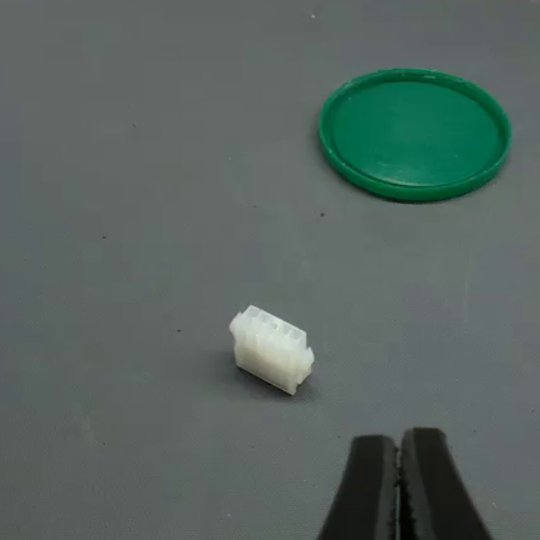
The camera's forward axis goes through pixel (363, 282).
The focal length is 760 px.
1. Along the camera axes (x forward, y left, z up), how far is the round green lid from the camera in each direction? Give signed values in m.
(0.344, -0.023, 0.069)
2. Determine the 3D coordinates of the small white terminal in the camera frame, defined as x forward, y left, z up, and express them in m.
(0.248, 0.030, -0.022)
